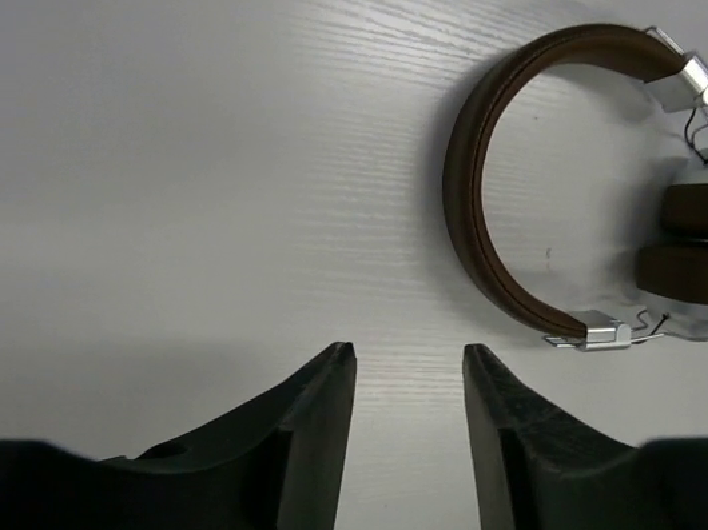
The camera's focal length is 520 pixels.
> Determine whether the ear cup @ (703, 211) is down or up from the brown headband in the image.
down
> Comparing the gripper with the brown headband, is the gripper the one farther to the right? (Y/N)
N
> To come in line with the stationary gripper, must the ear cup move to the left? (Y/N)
Y
